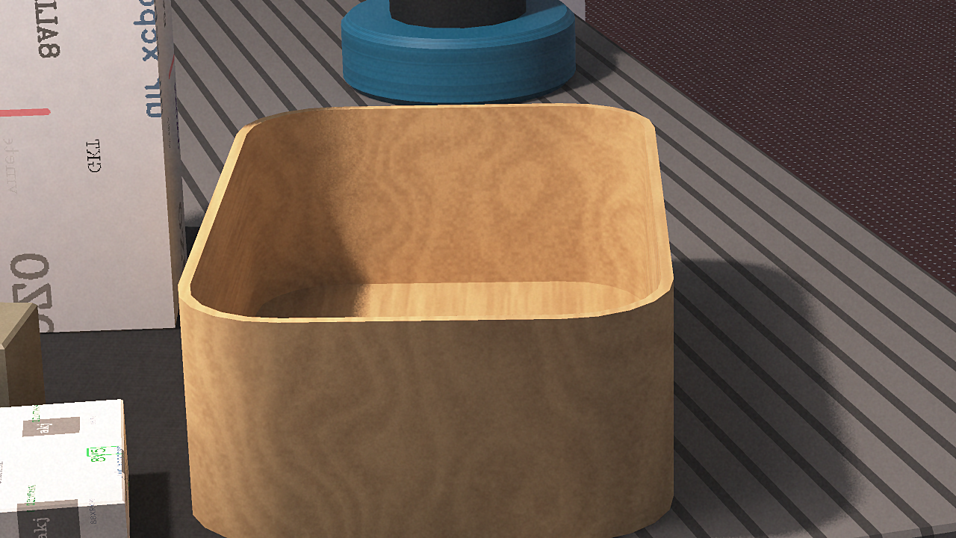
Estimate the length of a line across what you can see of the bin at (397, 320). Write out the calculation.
Physical size ~ 15.4 cm
Endpoints: (180, 320), (673, 320)
Size in the image = 673 - 180 = 493 px
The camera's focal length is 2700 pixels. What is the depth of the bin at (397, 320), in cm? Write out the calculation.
Distance = focal length * physical size / size in the image = 2700 * 15.4 / 493 = 84.3 cm
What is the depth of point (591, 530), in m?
0.846
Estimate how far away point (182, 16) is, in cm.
150.9
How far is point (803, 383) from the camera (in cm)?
96.9
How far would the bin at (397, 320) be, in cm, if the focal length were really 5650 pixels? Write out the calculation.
Distance = focal length * physical size / size in the image = 5650 * 15.4 / 493 = 176.5 cm
